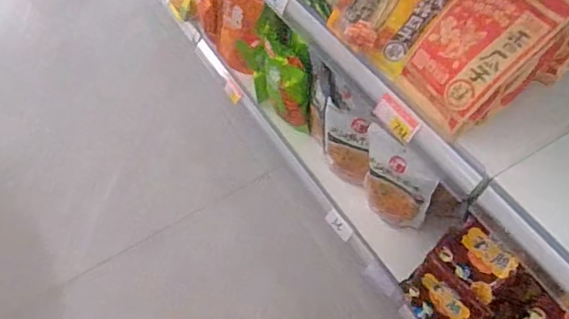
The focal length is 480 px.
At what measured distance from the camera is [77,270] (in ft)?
4.361

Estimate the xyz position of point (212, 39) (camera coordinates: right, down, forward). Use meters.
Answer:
(-0.201, -0.335, 1.325)

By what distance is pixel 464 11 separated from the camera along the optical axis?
630 mm

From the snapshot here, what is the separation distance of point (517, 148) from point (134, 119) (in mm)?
1237

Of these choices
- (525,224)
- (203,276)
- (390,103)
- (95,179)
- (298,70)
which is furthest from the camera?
(95,179)

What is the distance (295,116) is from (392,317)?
48.8 cm

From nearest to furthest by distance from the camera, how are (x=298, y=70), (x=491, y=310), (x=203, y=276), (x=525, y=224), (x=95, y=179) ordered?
(x=525, y=224), (x=491, y=310), (x=298, y=70), (x=203, y=276), (x=95, y=179)

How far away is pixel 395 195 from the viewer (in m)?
0.951

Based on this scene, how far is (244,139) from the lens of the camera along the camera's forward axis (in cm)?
133.4

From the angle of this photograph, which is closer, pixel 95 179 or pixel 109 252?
pixel 109 252

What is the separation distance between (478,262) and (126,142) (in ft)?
3.896

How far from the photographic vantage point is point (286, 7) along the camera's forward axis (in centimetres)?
86.4

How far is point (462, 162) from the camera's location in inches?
25.20

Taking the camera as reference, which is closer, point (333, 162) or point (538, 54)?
point (538, 54)

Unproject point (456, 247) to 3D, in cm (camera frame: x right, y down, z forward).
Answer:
(30.1, 15.5, 86.1)

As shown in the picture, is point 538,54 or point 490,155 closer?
point 538,54

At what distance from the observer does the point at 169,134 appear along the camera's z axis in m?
1.526

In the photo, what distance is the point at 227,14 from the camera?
123.5cm

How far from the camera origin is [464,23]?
628 mm

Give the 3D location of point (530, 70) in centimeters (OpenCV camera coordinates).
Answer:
(30.6, -11.1, 60.9)

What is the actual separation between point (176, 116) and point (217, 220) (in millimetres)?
409

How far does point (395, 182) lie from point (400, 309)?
23.8 centimetres
